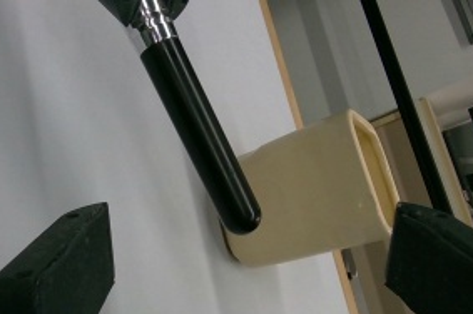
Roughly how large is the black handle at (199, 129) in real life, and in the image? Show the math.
Real span: about 7.7 cm
Edge pixels: (158, 44), (248, 230)
Span in pixels = sqrt((248 - 158)^2 + (230 - 44)^2) = 207 px
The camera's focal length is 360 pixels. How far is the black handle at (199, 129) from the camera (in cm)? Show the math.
Distance = focal length * real span / span in pixels = 360 * 7.7 / 207 = 13.4 cm
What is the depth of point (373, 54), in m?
1.374
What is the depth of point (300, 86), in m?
1.546
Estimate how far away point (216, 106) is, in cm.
31.8
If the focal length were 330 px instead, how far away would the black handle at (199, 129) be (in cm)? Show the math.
Distance = focal length * real span / span in pixels = 330 * 7.7 / 207 = 12.3 cm
